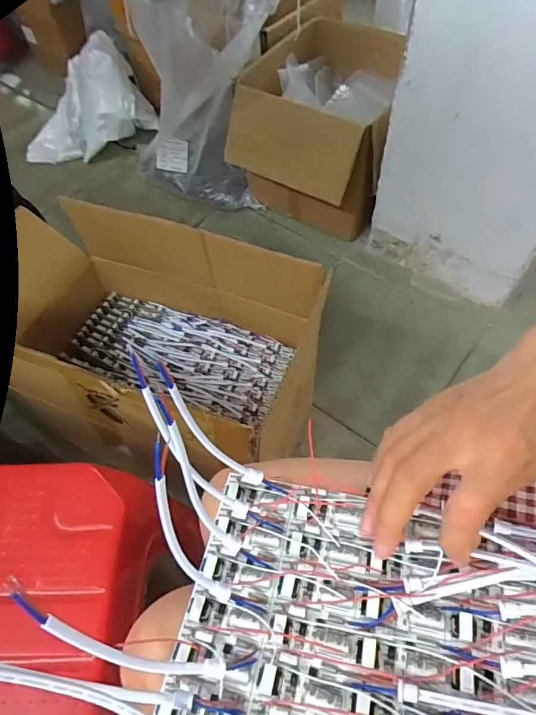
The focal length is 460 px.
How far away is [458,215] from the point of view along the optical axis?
100.0cm

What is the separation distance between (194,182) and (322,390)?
72.0 cm

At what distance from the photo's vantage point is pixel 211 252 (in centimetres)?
74.3

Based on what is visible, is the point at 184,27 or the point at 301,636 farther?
the point at 184,27

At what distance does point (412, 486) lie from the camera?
264 millimetres

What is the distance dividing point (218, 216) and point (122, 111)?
0.478 m

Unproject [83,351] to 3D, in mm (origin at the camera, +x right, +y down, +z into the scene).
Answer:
(-352, -12, 876)

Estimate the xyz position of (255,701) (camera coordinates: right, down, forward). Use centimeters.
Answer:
(-0.7, 19.6, 26.2)

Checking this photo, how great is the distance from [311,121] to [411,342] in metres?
0.549

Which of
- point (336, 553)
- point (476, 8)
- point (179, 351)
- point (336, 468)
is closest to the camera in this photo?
point (336, 553)

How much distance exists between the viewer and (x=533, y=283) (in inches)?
45.27

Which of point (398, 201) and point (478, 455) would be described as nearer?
point (478, 455)

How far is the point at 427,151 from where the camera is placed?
3.048ft

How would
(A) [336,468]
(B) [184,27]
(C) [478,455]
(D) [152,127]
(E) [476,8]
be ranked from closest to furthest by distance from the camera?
(C) [478,455], (A) [336,468], (E) [476,8], (B) [184,27], (D) [152,127]

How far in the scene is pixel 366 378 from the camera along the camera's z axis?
3.451 ft

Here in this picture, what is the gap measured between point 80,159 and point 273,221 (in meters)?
0.695

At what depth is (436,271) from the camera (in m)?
1.152

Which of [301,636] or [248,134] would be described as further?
[248,134]

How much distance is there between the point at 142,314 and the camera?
918 mm

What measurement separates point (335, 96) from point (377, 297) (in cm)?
53.2

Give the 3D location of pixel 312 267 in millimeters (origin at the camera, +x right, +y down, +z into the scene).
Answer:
(64, -128, 659)

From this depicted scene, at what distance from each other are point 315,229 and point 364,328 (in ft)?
1.117

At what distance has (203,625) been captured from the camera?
28.8 cm
